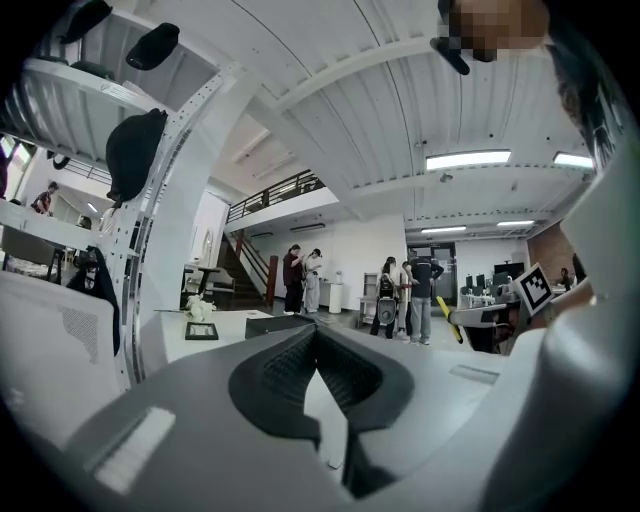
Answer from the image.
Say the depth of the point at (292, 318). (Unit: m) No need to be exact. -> About 0.6 meters.
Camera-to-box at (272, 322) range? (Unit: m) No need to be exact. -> About 0.5 meters.
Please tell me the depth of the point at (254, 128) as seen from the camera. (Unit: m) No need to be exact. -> About 4.3 meters.
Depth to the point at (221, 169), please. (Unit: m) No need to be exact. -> About 5.2 meters.
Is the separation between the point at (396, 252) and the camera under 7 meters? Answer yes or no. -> Yes.
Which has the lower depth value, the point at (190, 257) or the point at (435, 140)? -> The point at (435, 140).
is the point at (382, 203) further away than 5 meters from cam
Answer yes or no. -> No.
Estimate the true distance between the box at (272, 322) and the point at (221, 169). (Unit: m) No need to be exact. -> About 7.1 meters.
